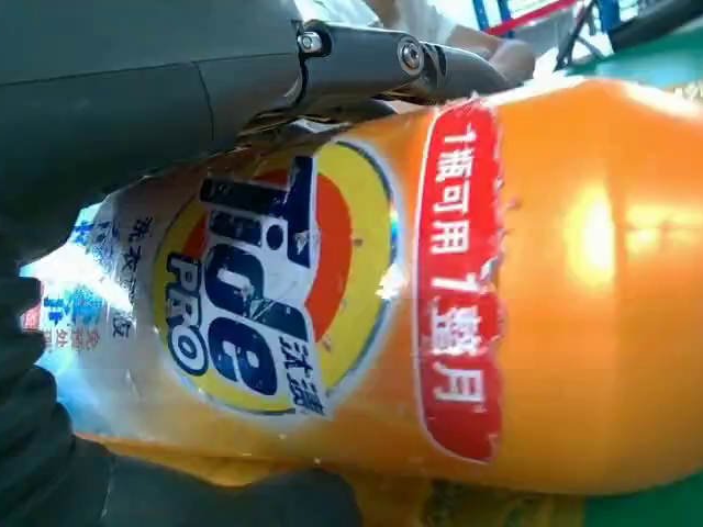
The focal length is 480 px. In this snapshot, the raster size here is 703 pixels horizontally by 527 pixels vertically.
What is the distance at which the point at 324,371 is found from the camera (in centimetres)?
9.1

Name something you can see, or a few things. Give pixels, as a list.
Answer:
- bottle (559, 286)

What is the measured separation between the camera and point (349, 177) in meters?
0.090

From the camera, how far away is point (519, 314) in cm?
7.3

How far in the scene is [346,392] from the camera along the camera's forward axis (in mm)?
89

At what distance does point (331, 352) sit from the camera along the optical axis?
89mm

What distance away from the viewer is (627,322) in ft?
0.217
